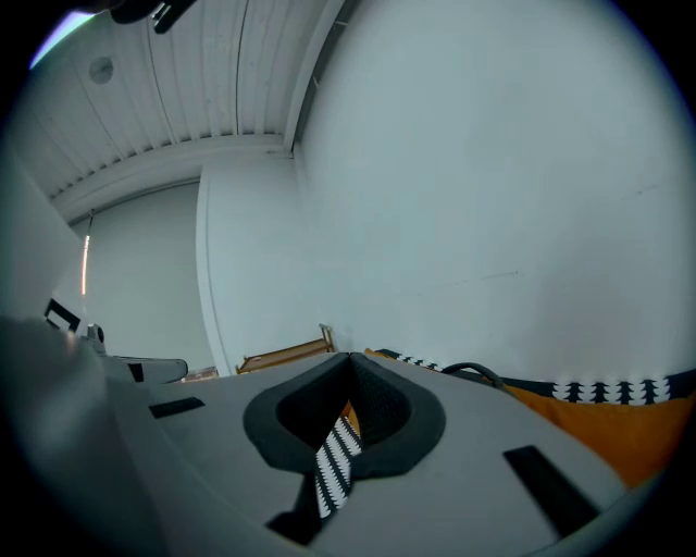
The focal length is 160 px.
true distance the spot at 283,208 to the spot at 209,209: 0.7 m
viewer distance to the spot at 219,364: 1.0 m
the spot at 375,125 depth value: 0.6 m
